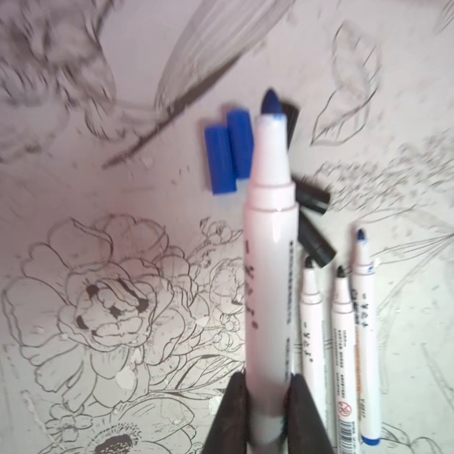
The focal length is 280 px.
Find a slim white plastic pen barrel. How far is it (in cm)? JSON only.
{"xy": [272, 207], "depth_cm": 6.2}
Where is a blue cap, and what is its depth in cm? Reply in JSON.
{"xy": [216, 134], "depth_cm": 15.1}
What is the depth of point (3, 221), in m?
0.15
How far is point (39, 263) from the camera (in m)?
0.16
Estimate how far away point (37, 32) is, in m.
0.15
